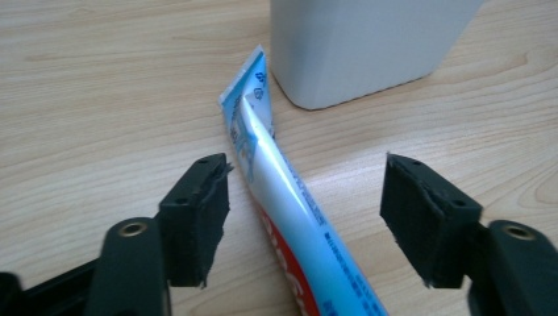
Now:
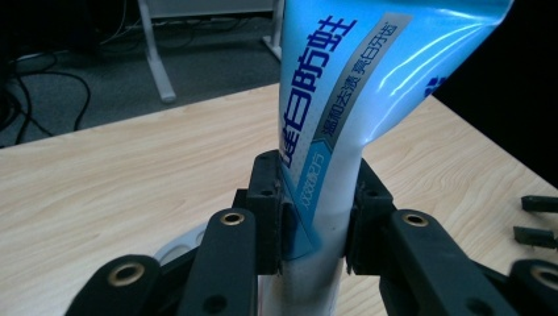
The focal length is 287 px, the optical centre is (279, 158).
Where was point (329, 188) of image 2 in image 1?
moved
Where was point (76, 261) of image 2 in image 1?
[169, 14]
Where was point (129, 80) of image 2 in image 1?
out of view
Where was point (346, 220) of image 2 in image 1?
moved
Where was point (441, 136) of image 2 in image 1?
out of view
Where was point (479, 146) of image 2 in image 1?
out of view
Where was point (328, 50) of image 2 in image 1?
moved
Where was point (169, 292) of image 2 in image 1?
on the gripper
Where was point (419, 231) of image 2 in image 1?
on the gripper
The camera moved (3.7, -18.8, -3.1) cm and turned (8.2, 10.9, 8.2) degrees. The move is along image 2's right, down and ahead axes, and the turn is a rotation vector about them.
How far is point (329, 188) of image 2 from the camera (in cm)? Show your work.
Match in image 1: it moved, so can't triangulate
Estimated depth ≈ 7.6 cm
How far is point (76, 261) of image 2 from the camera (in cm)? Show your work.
Match in image 1: (169, 14)
Lens distortion: small
With the camera's turn undone = (169, 14) rotated by (-8.2, -10.9, -8.2) degrees = (91, 72)
Parallax in y = 72 - 261 = -189 px
Pixels from centre = 72 - 158 = -86 px
Depth = (focal length * move down - pixels from centre * move ahead) / parallax = (287 * (-18.8) - (-86) * (-3.1)) / (-189) = (-5395.6 - 266.6) / (-189) = -5662.2 / (-189) = 30.0 cm
